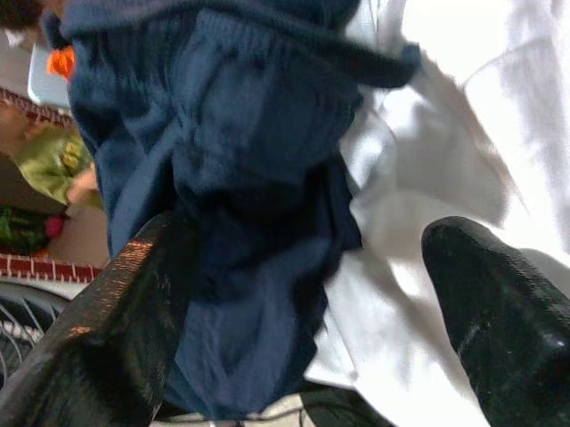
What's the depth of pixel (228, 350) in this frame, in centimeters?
13.8 centimeters.
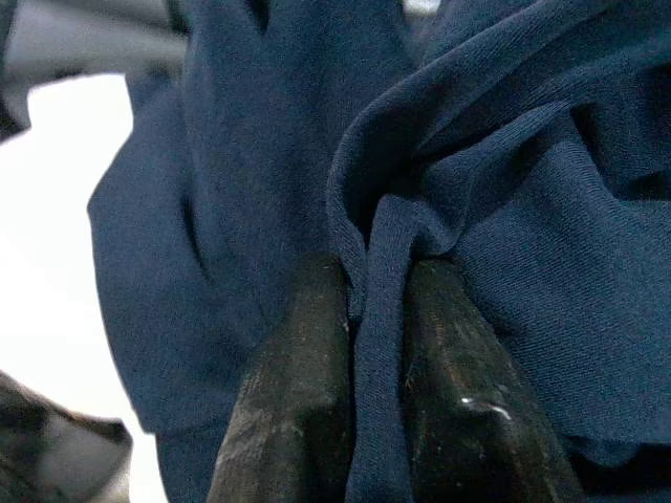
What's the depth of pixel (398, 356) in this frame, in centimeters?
6.8 centimeters.
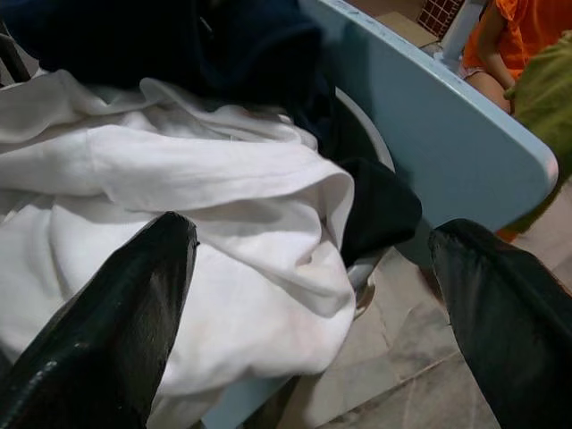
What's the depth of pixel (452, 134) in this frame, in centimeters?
32.9 centimeters.
